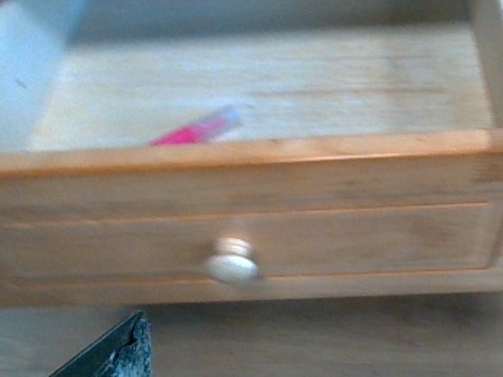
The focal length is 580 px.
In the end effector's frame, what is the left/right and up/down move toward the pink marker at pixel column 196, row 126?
The in-plane displacement from the gripper axis to the pink marker at pixel column 196, row 126 amounts to 10 centimetres left and 9 centimetres down.
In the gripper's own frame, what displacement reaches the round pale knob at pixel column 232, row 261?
Go 6 centimetres left, 11 centimetres down and 16 centimetres forward.
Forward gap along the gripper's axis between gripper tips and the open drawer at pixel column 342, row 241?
About 18 centimetres along the axis.
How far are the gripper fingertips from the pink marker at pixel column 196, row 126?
Estimated at 34 centimetres.
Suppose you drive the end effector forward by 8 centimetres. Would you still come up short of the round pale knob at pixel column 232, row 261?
Yes
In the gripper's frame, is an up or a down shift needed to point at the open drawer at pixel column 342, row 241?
To aim directly at the open drawer at pixel column 342, row 241, the end effector must shift, in its own frame, down.
